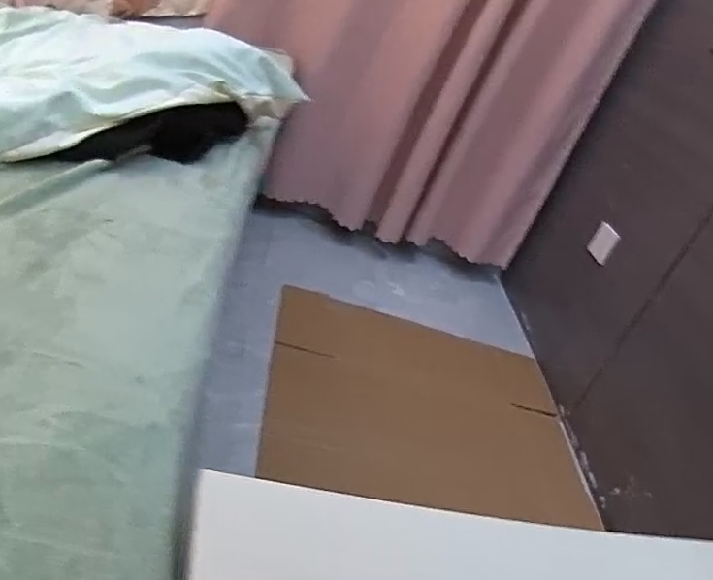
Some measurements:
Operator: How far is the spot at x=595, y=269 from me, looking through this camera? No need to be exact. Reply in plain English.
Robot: Judging by eye, the spot at x=595, y=269 is 1.4m from the camera.
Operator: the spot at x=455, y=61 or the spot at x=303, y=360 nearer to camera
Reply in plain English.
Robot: Comparing the spot at x=455, y=61 and the spot at x=303, y=360, the smaller distance from the camera belongs to the spot at x=303, y=360.
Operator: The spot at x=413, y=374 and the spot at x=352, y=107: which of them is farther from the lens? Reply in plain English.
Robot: Seen from the camera, of the spot at x=413, y=374 and the spot at x=352, y=107 the further one is the spot at x=352, y=107.
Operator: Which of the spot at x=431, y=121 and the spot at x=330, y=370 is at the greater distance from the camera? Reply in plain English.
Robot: Of the spot at x=431, y=121 and the spot at x=330, y=370, the one with the larger depth is the spot at x=431, y=121.
